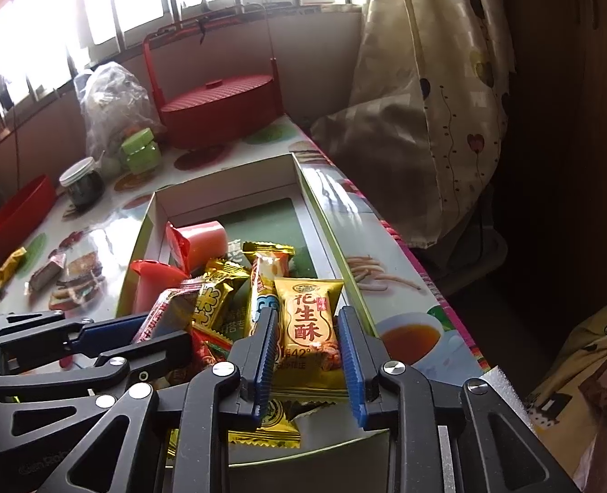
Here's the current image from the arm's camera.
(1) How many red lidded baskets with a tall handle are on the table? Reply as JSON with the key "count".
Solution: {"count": 1}
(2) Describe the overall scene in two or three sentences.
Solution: A black robotic gripper with blue-lined fingertips is reaching toward wrapped snacks in an open box on a table with a colourful printed cover. Behind the box are a red lidded basket with a tall handle, a clear plastic bag and some small jars, near a barred window. A pale cloth with a heart pattern hangs to the right.
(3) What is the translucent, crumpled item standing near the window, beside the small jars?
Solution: A clear plastic bag
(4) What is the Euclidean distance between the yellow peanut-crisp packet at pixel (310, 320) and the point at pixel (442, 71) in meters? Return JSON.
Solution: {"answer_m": 0.545}
